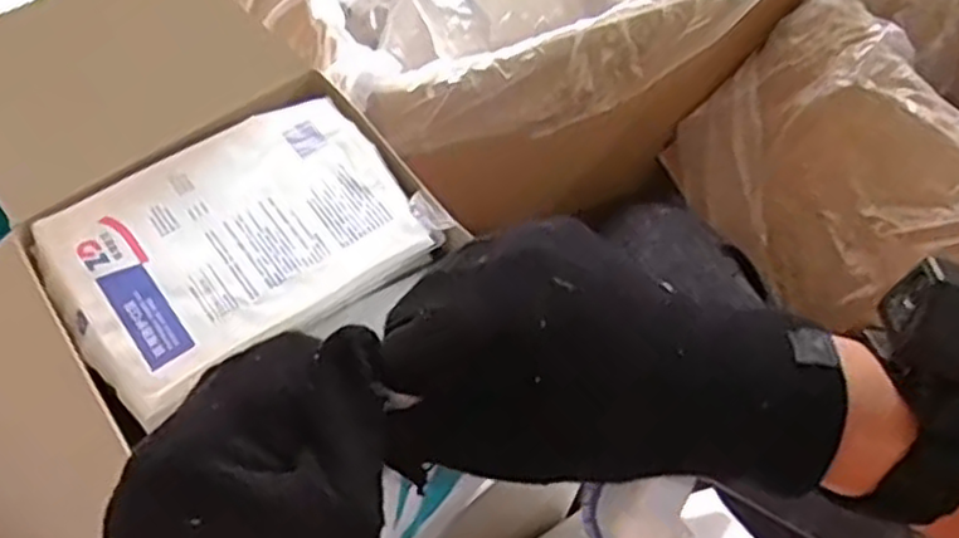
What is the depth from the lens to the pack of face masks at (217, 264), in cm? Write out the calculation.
Edges: (74, 342), (381, 154)
True size across the view ≈ 19.0 cm
Size in the image = √((381 − 74)² + (342 − 154)²) = 360 px
Focal length ≈ 860 px
Depth = focal length × true size / size in the image = 860 × 19.0 / 360 = 45.4 cm
